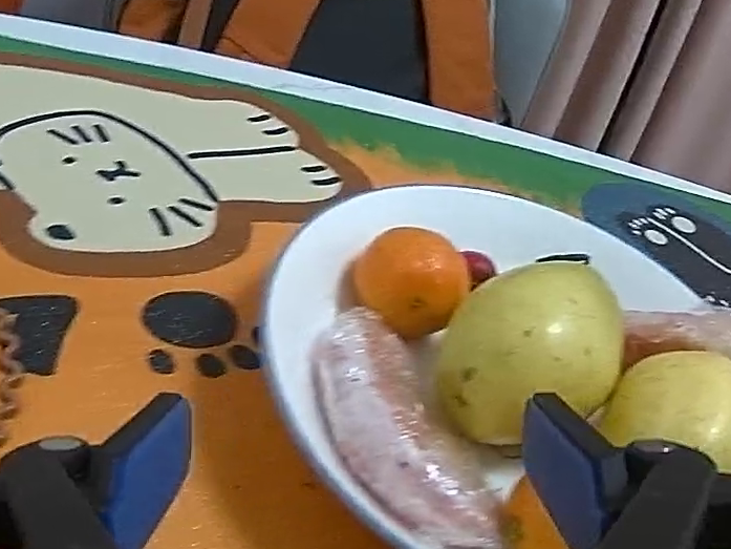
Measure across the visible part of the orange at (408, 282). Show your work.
Real size ≈ 3.8 cm
Edge pixels: (380, 316), (446, 239)
Size in the image = √((446 − 380)² + (316 − 239)²) = 101 px
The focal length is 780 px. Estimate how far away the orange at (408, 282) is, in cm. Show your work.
Distance = focal length × real size / size in the image = 780 × 3.8 / 101 = 29.3 cm
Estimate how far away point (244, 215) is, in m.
0.355
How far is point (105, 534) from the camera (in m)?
0.076
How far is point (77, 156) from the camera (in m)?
0.357
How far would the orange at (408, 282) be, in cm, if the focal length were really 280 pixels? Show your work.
Distance = focal length × real size / size in the image = 280 × 3.8 / 101 = 10.5 cm
